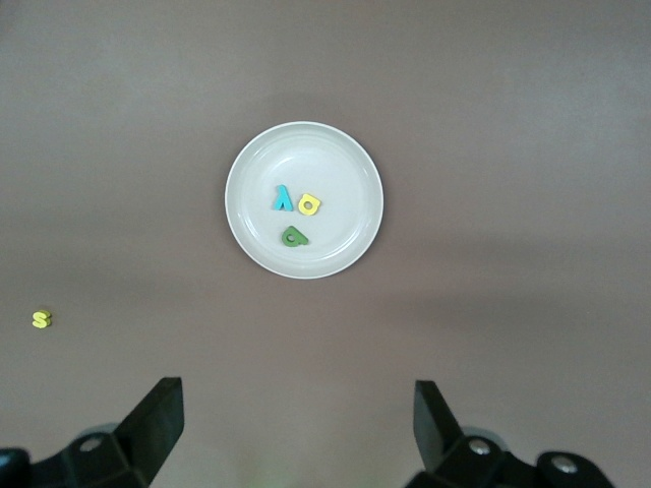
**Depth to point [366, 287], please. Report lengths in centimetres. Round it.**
54 cm

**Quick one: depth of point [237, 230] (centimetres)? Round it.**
51 cm

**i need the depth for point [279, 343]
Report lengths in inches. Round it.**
22 in

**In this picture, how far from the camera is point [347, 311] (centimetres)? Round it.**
55 cm

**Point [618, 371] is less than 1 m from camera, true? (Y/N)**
Y

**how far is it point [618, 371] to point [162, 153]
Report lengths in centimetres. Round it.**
71 cm

